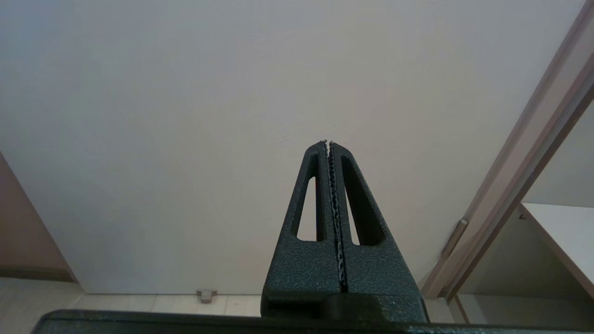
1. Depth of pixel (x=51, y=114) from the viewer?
About 48.6 cm.
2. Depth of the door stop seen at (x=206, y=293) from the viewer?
About 77.5 cm.
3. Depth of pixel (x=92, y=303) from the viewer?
About 77.8 cm.
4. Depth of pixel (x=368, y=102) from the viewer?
About 48.1 cm.
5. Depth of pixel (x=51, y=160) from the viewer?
About 53.8 cm.
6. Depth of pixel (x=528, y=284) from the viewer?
About 74.6 cm.
